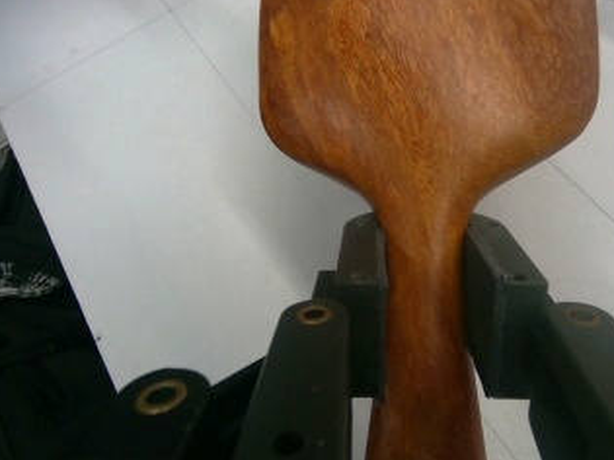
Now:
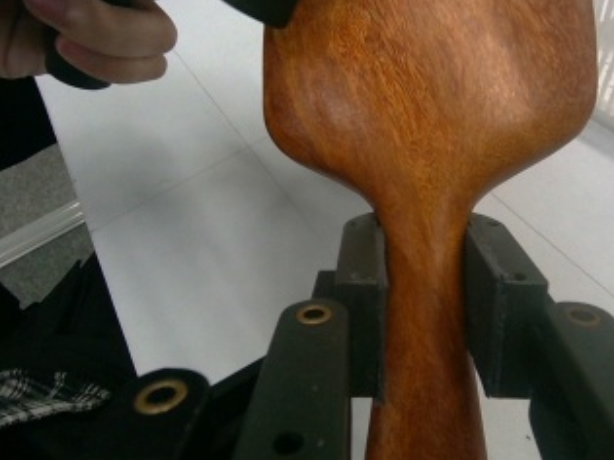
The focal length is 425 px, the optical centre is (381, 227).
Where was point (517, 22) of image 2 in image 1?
moved
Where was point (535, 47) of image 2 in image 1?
moved
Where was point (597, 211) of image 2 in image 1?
hidden
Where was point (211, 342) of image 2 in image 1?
[135, 223]
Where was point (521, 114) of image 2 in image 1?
moved
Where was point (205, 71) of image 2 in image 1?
out of view
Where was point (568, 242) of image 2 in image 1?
hidden
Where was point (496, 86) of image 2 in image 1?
moved
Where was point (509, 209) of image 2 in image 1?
hidden
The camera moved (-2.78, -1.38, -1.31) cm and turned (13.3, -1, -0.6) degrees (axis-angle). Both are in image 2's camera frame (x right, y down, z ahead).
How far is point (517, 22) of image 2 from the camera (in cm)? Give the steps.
In image 1: it moved, so can't triangulate
Depth by eye ~ 8.5 cm
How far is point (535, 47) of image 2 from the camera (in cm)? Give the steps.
In image 1: it moved, so can't triangulate
Depth by eye ~ 8.5 cm
